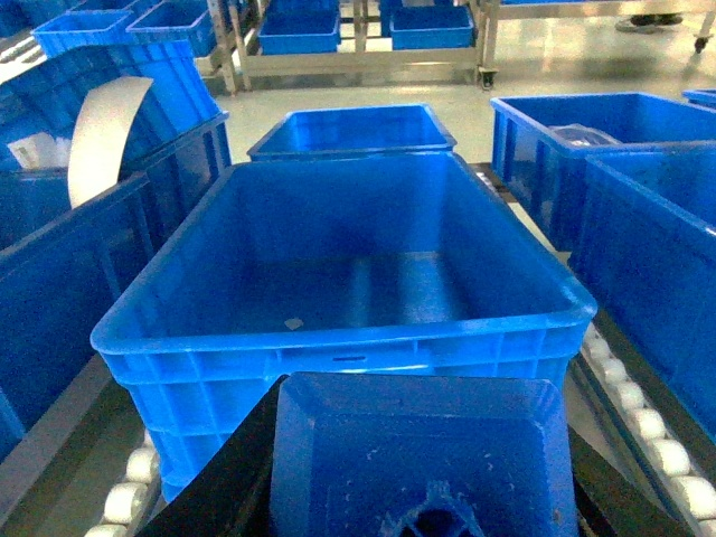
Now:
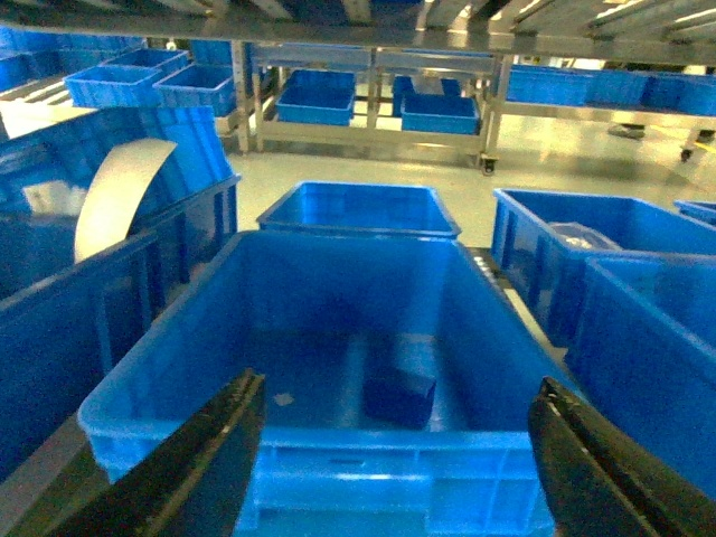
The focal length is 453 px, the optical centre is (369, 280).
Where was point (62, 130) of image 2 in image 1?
[33, 77]
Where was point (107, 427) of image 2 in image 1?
[120, 347]
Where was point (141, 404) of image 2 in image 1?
[152, 329]
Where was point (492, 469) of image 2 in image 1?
[490, 353]
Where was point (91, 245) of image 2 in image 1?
[84, 192]
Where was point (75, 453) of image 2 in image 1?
[103, 387]
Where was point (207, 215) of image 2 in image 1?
[199, 156]
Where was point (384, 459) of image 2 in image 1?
[385, 353]
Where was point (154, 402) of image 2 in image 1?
[165, 328]
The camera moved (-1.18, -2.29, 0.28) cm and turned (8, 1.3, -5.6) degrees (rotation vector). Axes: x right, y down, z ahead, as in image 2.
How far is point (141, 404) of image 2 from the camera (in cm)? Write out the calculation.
Same point in image 1: (152, 329)
Lens distortion: small
Corrected for the turn = (152, 329) rotated by (-8, -1.3, 5.6) degrees = (127, 372)
Shift in y = 372 - 404 = -32 px
Pixels from centre = 372 - 280 = 92 px
Depth = (focal length * move down - pixels from centre * move ahead) / shift = (453 * (-2.29) - 92 * 0.28) / (-32) = (-1037.37 - 25.76) / (-32) = -1063.13 / (-32) = 33.2 cm
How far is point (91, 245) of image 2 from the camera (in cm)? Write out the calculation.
Same point in image 1: (84, 192)
Lens distortion: small
Corrected for the turn = (84, 192) rotated by (-8, -1.3, 5.6) degrees = (83, 228)
Shift in y = 228 - 245 = -17 px
Pixels from centre = 228 - 280 = -52 px
Depth = (focal length * move down - pixels from centre * move ahead) / shift = (453 * (-2.29) - (-52) * 0.28) / (-17) = (-1037.37 - (-14.56)) / (-17) = -1022.81 / (-17) = 60.2 cm
